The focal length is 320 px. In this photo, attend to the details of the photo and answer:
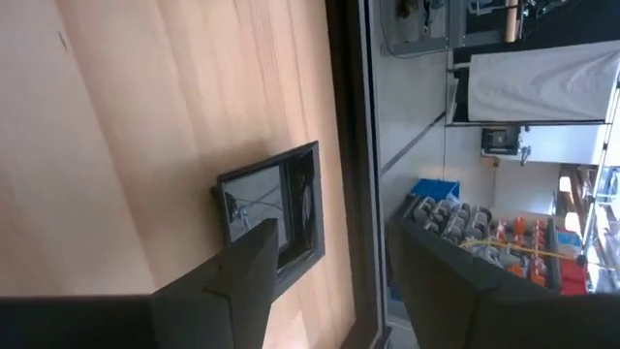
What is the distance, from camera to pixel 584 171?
3.953 metres

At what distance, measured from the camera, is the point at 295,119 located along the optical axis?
160 millimetres

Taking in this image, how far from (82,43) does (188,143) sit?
0.040m

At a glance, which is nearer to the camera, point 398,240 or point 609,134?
point 398,240

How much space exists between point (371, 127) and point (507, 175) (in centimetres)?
523.7

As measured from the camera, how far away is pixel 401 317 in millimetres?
2278

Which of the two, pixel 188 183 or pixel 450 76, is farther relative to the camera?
pixel 450 76

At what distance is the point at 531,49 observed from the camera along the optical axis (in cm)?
331.8

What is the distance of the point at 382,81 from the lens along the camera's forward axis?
91.76 inches

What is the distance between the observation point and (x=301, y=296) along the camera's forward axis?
0.585 feet

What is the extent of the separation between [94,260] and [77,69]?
51mm

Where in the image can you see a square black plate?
(276, 215)

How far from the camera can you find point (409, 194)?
320.5cm

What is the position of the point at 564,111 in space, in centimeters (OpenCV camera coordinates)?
(282.4, -72.1, 342.3)

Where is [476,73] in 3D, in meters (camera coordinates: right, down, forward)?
(1.992, -1.221, 3.689)

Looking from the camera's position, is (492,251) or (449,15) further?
(492,251)

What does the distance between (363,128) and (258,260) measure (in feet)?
0.439

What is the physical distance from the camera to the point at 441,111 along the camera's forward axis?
12.848 feet
